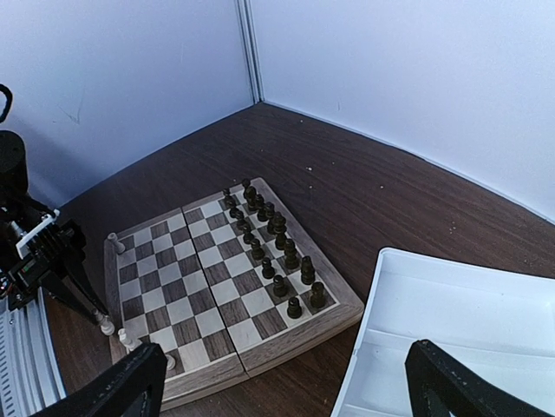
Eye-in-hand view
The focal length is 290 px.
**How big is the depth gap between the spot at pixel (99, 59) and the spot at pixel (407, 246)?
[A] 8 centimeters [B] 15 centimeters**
B

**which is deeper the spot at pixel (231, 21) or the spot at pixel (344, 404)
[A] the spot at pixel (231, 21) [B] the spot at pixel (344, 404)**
A

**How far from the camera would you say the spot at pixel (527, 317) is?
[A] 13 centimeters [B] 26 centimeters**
B

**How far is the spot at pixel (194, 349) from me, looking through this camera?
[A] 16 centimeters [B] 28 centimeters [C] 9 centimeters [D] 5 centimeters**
B

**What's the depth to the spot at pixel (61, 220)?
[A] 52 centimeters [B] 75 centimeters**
A

